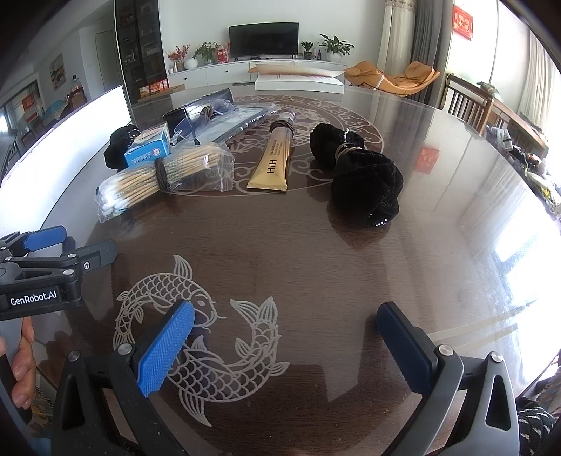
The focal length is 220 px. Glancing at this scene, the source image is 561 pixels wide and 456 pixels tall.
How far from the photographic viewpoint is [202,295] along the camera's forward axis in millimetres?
121

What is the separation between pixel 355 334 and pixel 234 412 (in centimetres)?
7.8

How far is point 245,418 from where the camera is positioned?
0.080 meters

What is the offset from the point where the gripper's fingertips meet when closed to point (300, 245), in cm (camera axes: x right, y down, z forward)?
(1.0, -3.4, 1.5)

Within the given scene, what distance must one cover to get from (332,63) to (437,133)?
103.48 inches

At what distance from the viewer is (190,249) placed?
142 mm

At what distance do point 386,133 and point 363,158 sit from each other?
19.2 centimetres

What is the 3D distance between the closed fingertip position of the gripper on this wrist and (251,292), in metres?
0.022

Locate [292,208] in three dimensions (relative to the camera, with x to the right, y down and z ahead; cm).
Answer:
(0.6, -2.6, 16.6)

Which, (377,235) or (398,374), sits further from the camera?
(377,235)

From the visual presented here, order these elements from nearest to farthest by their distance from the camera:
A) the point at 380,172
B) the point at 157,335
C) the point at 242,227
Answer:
the point at 157,335 → the point at 380,172 → the point at 242,227

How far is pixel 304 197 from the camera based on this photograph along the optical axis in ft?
0.571

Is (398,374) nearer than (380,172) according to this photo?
Yes

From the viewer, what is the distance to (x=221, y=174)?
19.0cm

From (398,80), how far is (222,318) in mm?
2461

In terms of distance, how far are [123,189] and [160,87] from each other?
3.191 meters

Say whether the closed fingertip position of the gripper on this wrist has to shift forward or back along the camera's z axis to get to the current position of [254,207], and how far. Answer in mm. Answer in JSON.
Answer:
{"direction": "forward", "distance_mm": 37}

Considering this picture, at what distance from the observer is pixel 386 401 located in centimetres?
8.2

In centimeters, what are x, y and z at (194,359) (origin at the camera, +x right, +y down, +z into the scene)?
(-4.8, 6.4, 9.8)

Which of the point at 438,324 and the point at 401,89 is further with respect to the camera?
the point at 401,89

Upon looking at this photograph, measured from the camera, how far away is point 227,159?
0.185m

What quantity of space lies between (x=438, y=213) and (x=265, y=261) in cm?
16.9

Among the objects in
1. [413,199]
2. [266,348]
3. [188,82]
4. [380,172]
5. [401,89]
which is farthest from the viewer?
[188,82]

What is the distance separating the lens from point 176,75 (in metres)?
2.063

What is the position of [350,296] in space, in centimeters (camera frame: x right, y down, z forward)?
(3.9, 3.3, 12.2)

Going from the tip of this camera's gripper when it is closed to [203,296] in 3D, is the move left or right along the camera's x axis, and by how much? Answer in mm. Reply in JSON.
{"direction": "left", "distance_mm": 49}

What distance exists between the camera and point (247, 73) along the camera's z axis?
212.6cm
